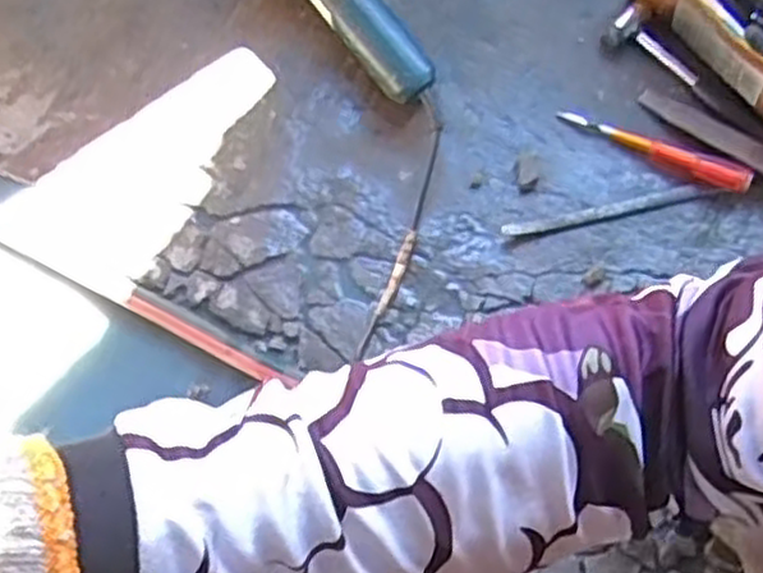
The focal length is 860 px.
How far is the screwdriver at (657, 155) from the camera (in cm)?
84.8
